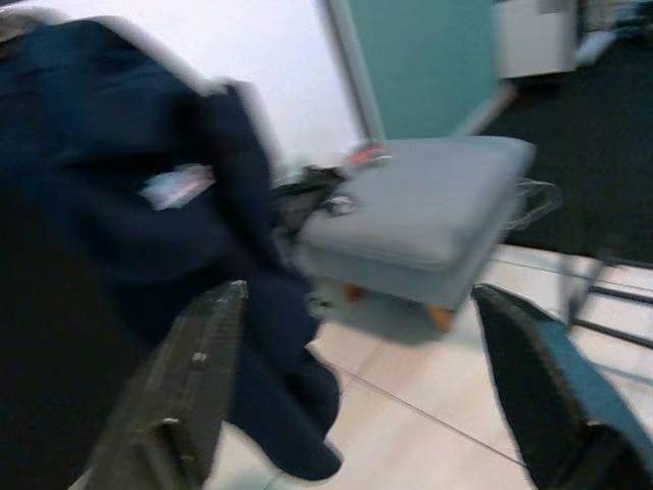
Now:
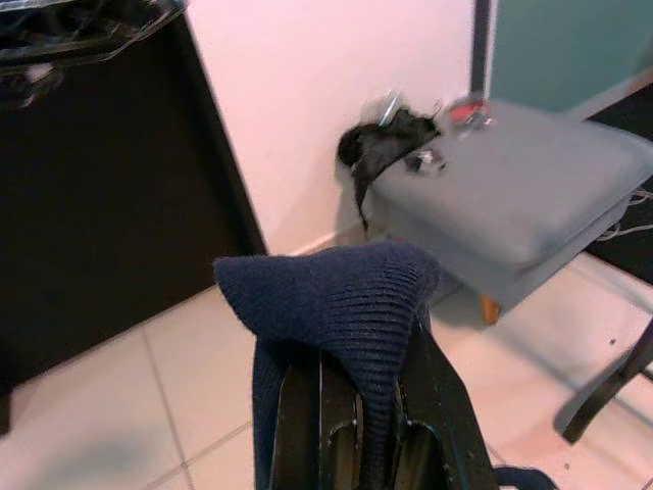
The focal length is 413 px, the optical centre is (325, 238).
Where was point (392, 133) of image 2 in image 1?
[303, 189]
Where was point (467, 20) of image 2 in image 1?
[338, 83]
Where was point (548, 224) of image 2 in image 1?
[456, 222]
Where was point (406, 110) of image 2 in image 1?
[310, 167]
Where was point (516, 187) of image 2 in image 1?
[420, 200]
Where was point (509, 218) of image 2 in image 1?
[423, 228]
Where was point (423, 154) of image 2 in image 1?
[335, 198]
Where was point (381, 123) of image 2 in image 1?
[290, 183]
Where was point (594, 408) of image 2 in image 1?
hidden
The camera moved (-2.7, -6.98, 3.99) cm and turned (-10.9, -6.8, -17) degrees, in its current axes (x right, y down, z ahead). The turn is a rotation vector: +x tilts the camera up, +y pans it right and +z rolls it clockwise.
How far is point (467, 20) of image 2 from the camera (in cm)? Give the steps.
In image 1: (338, 83)
Lens distortion: small
Corrected for the turn = (338, 83) rotated by (10.9, 6.8, 17) degrees = (453, 2)
Parallax in y = 2 - 20 = -18 px
Pixels from centre = 2 - 238 = -236 px
Depth = (focal length * move down - pixels from centre * move ahead) / parallax = (413 * (-6.98) - (-236) * 3.99) / (-18) = (-2882.74 - (-941.64)) / (-18) = -1941.1 / (-18) = 107.8 cm
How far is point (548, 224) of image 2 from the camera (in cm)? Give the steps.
In image 1: (456, 222)
Lens distortion: small
Corrected for the turn = (456, 222) rotated by (10.9, 6.8, 17) degrees = (525, 190)
Parallax in y = 190 - 224 = -34 px
Pixels from centre = 190 - 238 = -48 px
Depth = (focal length * move down - pixels from centre * move ahead) / parallax = (413 * (-6.98) - (-48) * 3.99) / (-34) = (-2882.74 - (-191.52)) / (-34) = -2691.22 / (-34) = 79.2 cm
